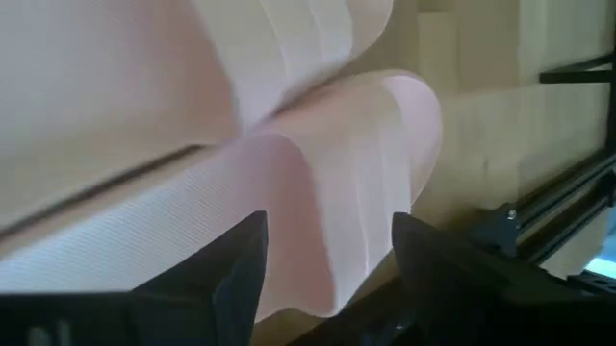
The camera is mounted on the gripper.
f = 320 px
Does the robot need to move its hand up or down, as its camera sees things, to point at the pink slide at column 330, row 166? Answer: up
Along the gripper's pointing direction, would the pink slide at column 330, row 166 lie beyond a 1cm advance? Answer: yes
